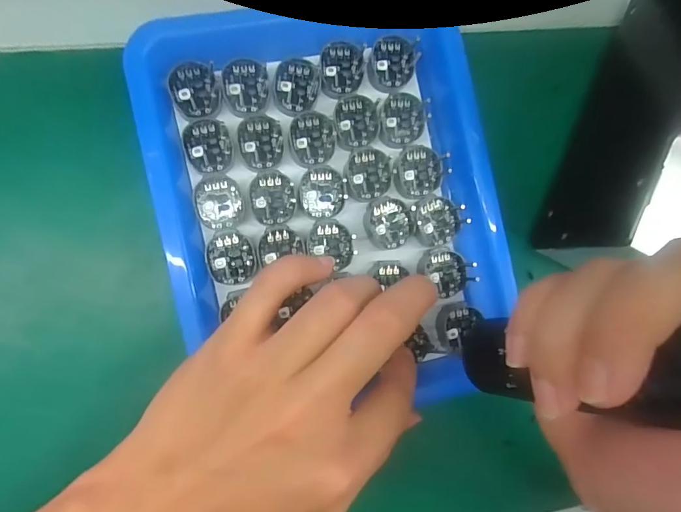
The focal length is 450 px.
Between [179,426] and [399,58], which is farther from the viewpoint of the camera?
[399,58]

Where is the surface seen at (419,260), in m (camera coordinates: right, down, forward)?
(0.045, 0.003, 0.257)

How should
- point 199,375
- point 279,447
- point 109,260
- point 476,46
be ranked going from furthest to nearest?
point 476,46
point 109,260
point 199,375
point 279,447

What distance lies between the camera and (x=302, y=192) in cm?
23.7

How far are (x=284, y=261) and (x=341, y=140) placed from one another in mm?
89

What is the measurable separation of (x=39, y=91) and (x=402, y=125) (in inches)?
7.44

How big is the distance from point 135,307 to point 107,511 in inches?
3.71

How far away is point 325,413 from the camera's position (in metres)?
0.16

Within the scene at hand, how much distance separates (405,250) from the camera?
25.7cm

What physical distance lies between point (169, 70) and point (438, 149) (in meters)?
0.15

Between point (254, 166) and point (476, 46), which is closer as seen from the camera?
point (254, 166)

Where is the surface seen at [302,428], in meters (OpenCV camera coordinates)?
(-0.013, 0.061, 0.158)

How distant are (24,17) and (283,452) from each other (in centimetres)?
28.9

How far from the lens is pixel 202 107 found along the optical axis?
0.23 metres

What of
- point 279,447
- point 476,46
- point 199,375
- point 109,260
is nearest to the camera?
point 279,447

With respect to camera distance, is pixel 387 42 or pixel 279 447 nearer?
pixel 279 447

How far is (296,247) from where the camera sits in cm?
23.7

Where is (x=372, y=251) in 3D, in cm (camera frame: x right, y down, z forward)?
(1.8, -0.3, 25.3)

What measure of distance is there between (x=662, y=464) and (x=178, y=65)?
25.2 centimetres

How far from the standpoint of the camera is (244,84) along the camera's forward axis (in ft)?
0.77

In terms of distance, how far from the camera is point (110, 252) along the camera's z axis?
0.762 feet

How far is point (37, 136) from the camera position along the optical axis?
231mm

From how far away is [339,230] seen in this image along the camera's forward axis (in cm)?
24.0
